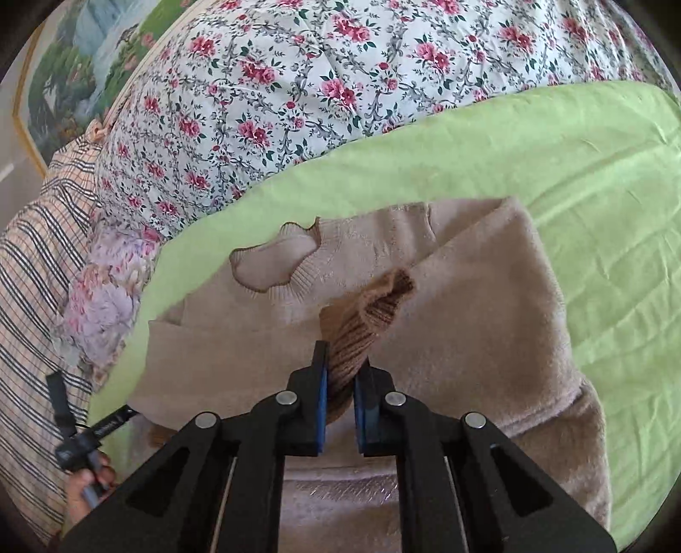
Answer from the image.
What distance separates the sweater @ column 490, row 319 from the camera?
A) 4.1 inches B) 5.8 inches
B) 5.8 inches

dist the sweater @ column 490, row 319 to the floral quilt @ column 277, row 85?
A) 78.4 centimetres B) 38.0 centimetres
B) 38.0 centimetres

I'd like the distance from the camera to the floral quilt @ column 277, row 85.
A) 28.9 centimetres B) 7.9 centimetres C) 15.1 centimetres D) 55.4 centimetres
A) 28.9 centimetres

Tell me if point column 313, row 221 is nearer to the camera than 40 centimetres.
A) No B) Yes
B) Yes

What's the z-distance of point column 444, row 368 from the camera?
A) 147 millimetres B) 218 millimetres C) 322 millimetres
A) 147 millimetres

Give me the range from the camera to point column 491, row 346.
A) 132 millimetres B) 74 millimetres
A) 132 millimetres

